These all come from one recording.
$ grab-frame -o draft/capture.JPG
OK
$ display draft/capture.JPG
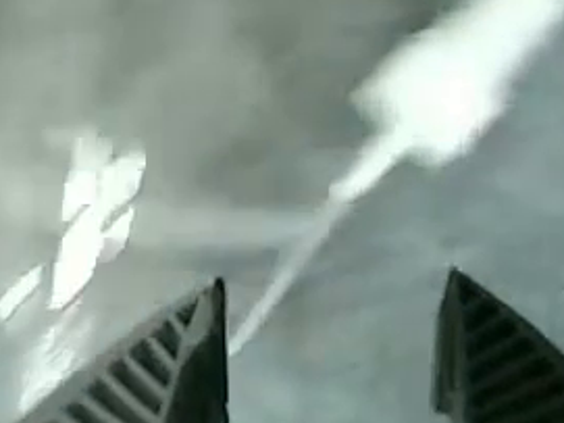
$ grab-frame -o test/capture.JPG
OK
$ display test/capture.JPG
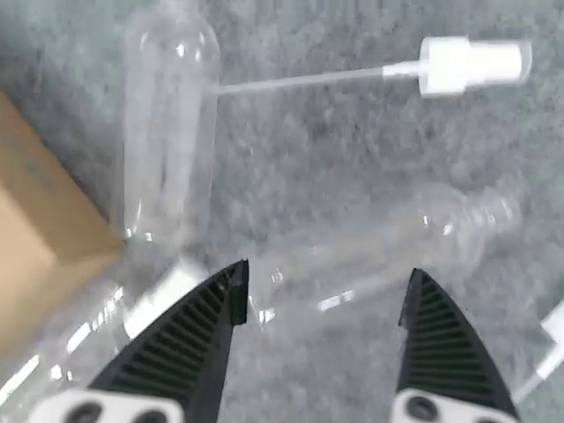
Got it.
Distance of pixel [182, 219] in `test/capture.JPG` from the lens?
0.202 m
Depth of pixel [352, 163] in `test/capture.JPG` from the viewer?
0.187 m
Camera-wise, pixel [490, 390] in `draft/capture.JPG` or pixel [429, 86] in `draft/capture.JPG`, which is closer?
Pixel [490, 390] in `draft/capture.JPG`
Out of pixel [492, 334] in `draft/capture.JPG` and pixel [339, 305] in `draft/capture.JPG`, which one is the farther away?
Pixel [339, 305] in `draft/capture.JPG`
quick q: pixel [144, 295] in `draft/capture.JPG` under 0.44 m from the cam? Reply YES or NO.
YES
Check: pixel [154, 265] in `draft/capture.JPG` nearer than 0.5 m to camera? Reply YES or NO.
YES
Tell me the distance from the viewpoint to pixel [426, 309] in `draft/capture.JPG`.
0.200 m
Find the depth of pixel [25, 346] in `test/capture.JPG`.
0.220 m
